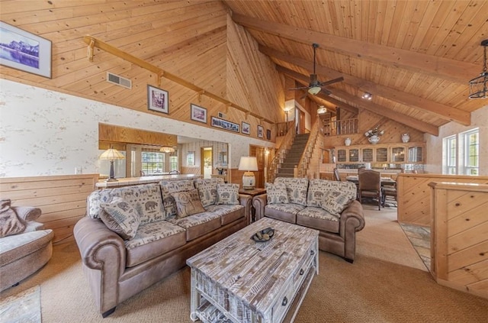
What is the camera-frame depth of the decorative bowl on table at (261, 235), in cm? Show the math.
Edges: (252, 239), (274, 229)
Physical span across the line of sight ≈ 26.9 cm
Span in the image = sqrt((274 - 252)^2 + (239 - 229)^2) = 24 px
Focal length ≈ 170 px
Distance = focal length * physical span / span in the image = 170 * 26.9 / 24 = 190.5 cm
